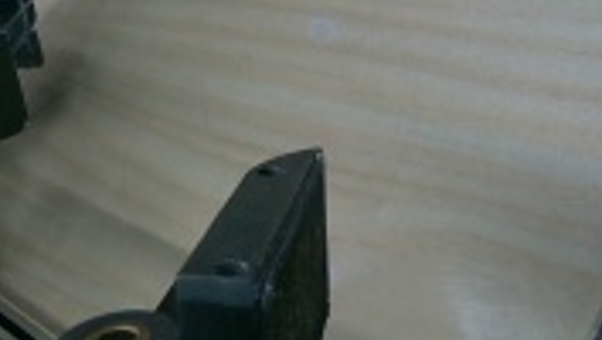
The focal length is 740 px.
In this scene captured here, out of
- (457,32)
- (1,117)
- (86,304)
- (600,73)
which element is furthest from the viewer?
(86,304)

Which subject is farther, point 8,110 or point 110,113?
point 110,113

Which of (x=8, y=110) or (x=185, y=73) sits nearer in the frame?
(x=8, y=110)

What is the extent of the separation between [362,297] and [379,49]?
5.3 centimetres

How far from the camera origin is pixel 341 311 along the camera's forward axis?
0.146 m

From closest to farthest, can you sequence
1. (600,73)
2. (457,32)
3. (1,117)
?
(600,73), (457,32), (1,117)

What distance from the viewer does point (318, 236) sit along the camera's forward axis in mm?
94

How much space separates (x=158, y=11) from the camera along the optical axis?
21.6 cm

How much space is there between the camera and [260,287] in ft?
0.236

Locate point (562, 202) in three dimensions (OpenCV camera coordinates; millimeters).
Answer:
(45, 6, 121)

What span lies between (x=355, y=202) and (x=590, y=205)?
0.050 m

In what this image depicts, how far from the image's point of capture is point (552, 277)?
0.119 meters

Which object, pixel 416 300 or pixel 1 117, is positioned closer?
pixel 416 300

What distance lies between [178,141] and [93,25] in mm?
65

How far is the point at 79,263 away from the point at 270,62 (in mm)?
75

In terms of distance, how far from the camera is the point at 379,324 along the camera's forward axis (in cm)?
13.9

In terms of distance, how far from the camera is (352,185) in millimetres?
153

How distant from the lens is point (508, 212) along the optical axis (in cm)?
12.8

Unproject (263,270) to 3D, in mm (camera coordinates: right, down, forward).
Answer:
(-3, 10, 74)

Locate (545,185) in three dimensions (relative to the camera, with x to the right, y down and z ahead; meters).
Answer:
(0.043, 0.003, 0.124)

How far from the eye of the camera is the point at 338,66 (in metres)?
0.165

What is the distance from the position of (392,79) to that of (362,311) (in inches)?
1.88

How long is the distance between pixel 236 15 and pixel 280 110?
35mm
